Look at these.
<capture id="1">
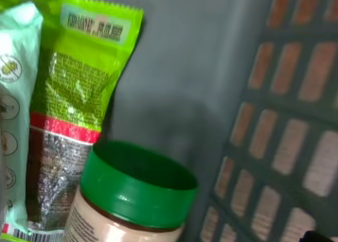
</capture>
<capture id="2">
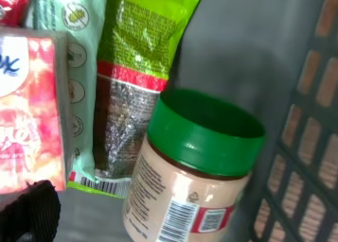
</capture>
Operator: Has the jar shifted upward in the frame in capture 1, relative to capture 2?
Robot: no
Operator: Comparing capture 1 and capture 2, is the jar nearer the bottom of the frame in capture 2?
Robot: no
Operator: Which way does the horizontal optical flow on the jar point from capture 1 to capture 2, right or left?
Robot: right
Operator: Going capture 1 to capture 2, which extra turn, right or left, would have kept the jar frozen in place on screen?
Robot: right
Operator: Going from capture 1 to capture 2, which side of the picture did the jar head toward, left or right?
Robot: right
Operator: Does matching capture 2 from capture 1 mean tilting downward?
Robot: yes
